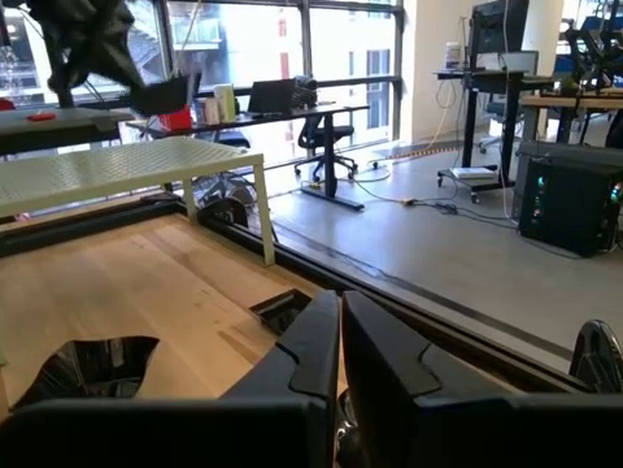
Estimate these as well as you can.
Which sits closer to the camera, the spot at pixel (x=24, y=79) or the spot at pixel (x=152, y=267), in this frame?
spot at pixel (x=152, y=267)

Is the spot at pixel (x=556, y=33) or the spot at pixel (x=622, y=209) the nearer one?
spot at pixel (x=622, y=209)

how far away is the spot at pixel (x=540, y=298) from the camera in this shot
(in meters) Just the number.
2.08

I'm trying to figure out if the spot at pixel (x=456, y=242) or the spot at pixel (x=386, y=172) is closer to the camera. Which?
spot at pixel (x=456, y=242)

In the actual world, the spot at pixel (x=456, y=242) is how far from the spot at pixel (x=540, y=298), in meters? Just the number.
0.74

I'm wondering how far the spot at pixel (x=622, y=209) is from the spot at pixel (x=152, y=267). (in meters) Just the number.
3.03

